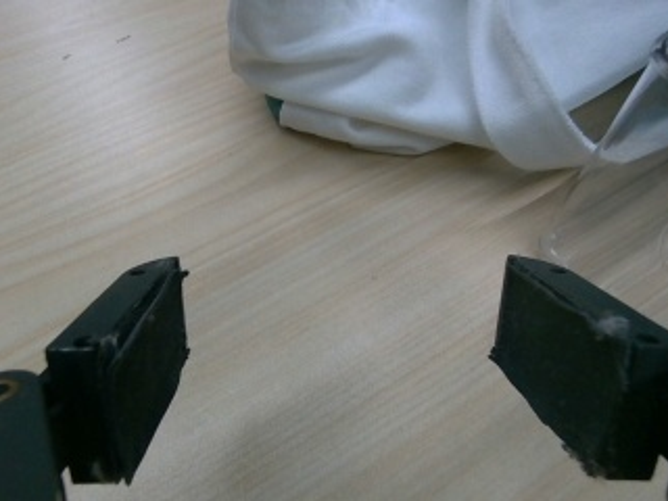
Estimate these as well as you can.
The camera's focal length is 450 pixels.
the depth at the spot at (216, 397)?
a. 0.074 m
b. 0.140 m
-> b.
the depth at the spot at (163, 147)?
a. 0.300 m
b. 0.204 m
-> b.
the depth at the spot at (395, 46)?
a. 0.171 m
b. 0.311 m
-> a.
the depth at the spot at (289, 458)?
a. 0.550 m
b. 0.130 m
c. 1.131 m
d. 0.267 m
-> b.
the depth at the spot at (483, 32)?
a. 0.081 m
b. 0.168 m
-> b.
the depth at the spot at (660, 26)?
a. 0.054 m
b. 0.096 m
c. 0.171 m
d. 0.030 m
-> c.
